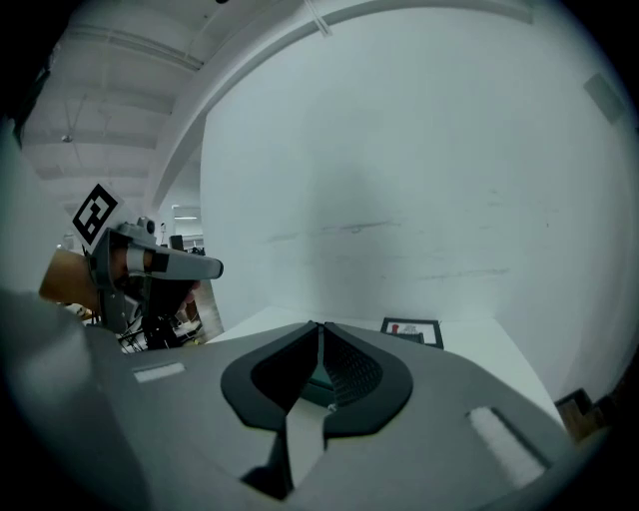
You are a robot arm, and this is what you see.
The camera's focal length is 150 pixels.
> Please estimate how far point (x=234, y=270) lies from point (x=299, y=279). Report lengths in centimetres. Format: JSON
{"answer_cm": 42.5}
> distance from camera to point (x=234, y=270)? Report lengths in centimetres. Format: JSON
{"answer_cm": 72.7}
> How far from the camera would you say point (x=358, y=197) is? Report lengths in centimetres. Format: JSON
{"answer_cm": 39.4}
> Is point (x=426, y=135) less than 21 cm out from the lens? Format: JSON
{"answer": false}
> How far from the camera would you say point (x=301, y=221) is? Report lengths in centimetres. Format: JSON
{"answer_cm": 49.2}
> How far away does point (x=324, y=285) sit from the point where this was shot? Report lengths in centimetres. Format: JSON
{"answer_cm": 48.7}
